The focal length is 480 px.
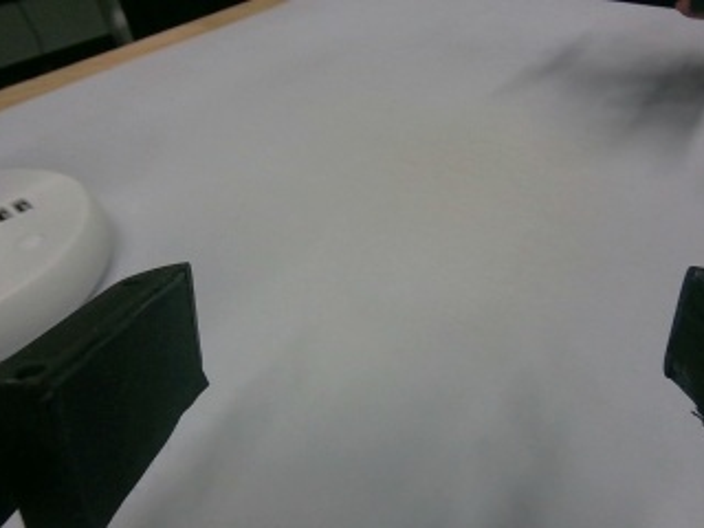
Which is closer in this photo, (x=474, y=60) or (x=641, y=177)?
(x=641, y=177)

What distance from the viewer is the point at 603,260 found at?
221mm

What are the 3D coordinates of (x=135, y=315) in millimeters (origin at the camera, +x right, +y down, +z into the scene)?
(-33, 8, 75)

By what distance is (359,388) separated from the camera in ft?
0.597

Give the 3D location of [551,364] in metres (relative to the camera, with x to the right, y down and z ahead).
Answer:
(0.079, 0.040, 0.183)

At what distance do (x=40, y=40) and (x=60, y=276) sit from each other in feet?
5.196

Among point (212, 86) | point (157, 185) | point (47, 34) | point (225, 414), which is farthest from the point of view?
point (47, 34)

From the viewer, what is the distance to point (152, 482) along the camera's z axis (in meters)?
0.162

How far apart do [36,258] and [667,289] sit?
0.272 m

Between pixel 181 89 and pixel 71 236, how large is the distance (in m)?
0.217

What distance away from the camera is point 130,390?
7.3 centimetres

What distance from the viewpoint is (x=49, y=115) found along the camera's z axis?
36.6cm

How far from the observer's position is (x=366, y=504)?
0.496 feet

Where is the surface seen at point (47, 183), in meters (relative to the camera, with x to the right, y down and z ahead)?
(-0.149, -0.039, 0.245)

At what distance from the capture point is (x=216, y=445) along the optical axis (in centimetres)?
17.0

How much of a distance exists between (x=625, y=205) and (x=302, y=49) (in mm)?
315

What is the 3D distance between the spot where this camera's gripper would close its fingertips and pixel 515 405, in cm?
8.5

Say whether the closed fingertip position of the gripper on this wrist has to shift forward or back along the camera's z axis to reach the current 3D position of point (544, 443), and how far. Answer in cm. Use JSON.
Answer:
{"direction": "forward", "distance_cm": 4.8}

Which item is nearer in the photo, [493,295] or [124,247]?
[493,295]

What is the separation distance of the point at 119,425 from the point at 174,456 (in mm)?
109

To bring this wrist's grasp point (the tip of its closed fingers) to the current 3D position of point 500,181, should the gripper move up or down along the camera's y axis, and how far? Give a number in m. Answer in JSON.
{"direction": "up", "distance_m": 0.056}

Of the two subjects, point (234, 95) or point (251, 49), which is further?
point (251, 49)

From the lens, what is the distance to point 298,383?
0.185m

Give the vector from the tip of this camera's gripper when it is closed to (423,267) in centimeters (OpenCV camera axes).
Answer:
(1.6, -0.6, 11.4)

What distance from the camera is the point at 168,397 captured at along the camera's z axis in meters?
0.081

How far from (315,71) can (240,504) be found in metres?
0.342

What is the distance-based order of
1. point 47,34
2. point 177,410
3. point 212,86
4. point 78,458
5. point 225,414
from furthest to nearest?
point 47,34 → point 212,86 → point 225,414 → point 177,410 → point 78,458
